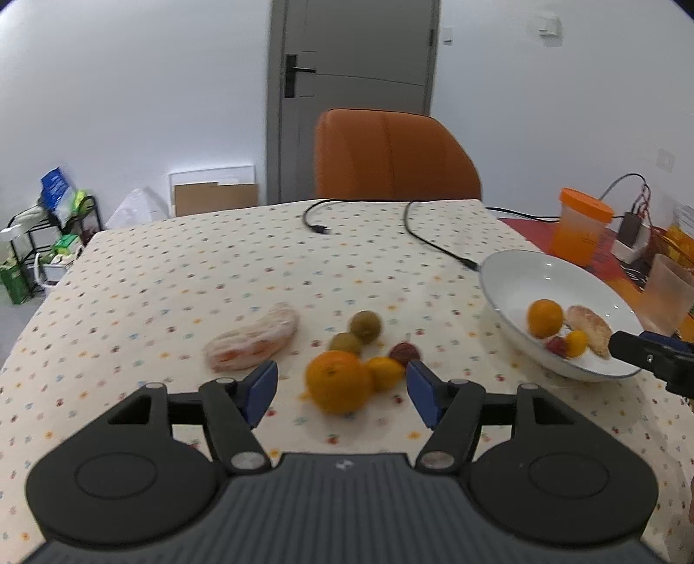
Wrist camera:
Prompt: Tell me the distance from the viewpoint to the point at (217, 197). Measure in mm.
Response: 1521 millimetres

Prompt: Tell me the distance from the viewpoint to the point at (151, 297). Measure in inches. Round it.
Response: 11 inches

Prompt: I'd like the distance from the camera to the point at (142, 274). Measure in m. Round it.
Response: 0.32 metres

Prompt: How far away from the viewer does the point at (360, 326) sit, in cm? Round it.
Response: 25 centimetres

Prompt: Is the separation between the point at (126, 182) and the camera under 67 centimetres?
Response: nope

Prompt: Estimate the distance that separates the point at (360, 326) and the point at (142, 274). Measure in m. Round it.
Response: 0.26 metres

